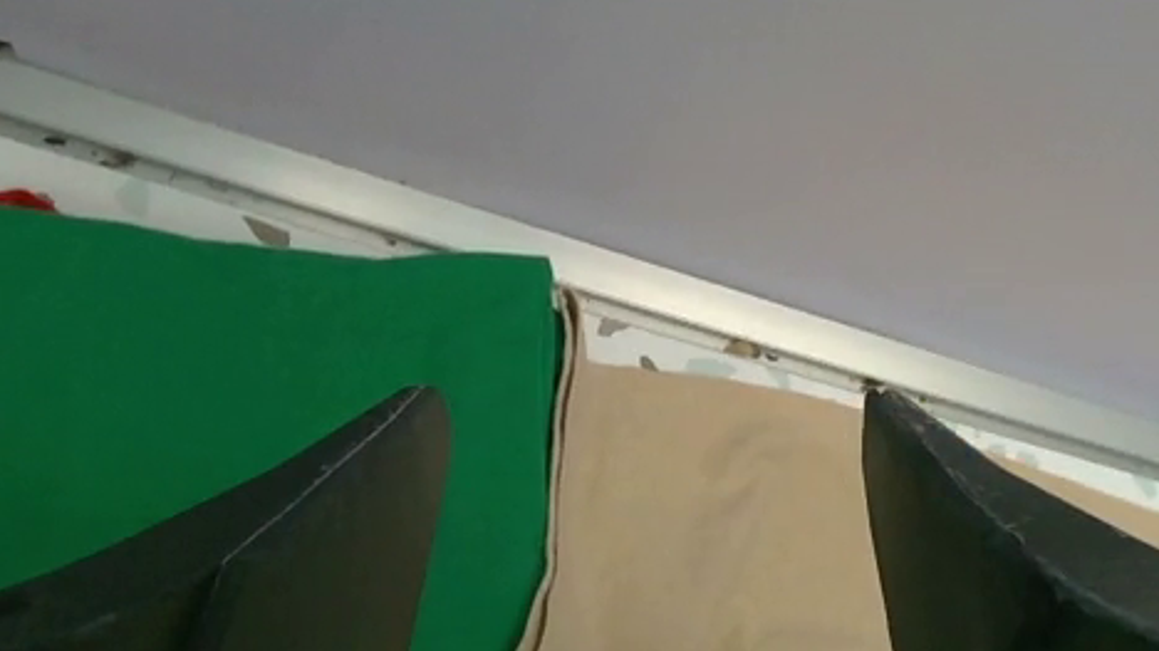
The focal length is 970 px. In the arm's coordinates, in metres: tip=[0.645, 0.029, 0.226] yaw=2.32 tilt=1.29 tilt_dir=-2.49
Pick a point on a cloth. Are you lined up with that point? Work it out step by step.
Cloth: at (102, 375)
Where the gripper would land, going straight down: (499, 532)
Offset right in the picture ≈ -0.105 m
Offset up in the picture ≈ 0.034 m
Picture right, in the arm's axes = (cos(yaw), sin(yaw)) = (cos(2.32), sin(2.32)) = (-0.681, 0.732)
Picture up, in the arm's axes = (-sin(yaw), cos(yaw)) = (-0.732, -0.681)
Move = offset right * picture right + offset up * picture up = -0.105 * (-0.681, 0.732) + 0.034 * (-0.732, -0.681) = (0.047, -0.100) m
Target = tip + move = (0.645, 0.029) + (0.047, -0.100) = (0.692, -0.071) m
Distance to move = sqrt(0.047^2 + (-0.100)^2) = 0.110 m
Lined up (within 0.02 m)? 0.110 >= 0.02, so no
